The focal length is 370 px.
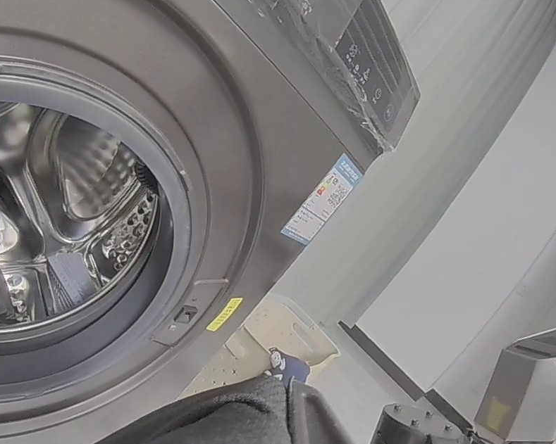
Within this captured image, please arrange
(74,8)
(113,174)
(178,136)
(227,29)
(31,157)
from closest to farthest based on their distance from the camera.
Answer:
(74,8) → (227,29) → (178,136) → (31,157) → (113,174)

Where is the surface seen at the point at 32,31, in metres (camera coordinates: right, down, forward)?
(-0.138, -0.105, 0.164)

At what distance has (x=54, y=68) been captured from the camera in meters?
0.18

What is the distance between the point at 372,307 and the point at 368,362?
1.248ft

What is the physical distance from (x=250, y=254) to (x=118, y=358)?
0.18 meters

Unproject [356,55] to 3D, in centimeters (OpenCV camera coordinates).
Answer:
(6.9, -14.7, 29.9)

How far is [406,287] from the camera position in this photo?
2.42m

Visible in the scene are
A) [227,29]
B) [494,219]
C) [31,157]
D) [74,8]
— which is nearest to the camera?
[74,8]

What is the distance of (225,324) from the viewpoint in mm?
443

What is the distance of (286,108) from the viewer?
29.5 centimetres

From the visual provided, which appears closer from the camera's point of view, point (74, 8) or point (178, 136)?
point (74, 8)

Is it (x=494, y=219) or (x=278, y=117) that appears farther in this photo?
(x=494, y=219)

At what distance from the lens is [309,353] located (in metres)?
1.07

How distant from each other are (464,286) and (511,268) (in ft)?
1.07

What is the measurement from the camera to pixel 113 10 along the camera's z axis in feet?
0.60

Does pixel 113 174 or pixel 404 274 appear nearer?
pixel 113 174

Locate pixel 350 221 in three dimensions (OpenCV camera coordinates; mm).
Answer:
(334, -2, 1673)

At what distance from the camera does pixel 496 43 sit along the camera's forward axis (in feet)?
5.15

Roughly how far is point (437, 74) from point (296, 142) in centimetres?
135.8

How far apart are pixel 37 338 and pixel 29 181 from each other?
0.791ft

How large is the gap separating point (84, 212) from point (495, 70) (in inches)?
81.72

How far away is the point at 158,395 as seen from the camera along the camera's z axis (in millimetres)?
455

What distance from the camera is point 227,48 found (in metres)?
0.23
